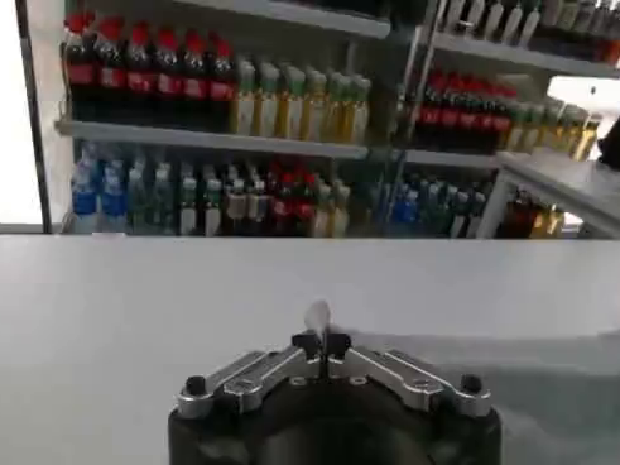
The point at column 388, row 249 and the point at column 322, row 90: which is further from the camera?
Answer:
point at column 322, row 90
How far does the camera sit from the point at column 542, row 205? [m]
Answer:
1.70
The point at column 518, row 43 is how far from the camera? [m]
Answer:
1.41
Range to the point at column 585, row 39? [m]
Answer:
1.50
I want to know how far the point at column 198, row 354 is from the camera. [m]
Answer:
0.33
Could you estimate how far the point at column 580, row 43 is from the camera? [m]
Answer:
1.52
